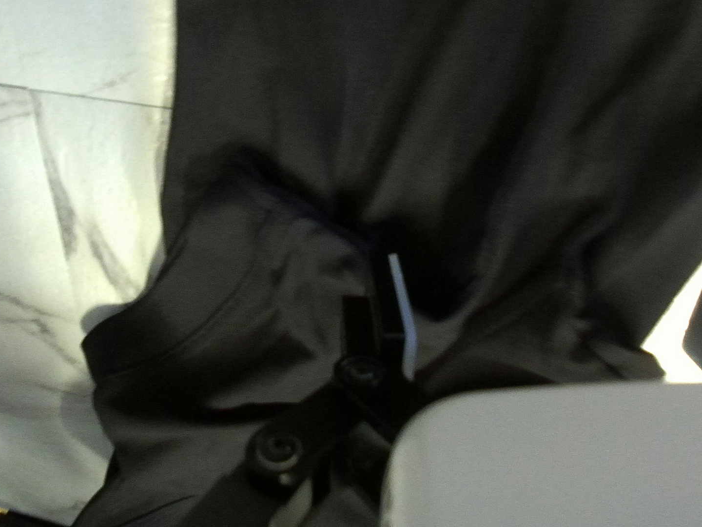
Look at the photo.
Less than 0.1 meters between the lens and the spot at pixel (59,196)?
No

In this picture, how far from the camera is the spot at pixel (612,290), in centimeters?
20.0 centimeters

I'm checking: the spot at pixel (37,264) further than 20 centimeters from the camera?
Yes

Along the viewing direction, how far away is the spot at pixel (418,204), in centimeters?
19.6 centimeters

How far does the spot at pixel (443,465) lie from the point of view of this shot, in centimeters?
6.8 centimeters

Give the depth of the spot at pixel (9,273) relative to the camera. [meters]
0.254 meters

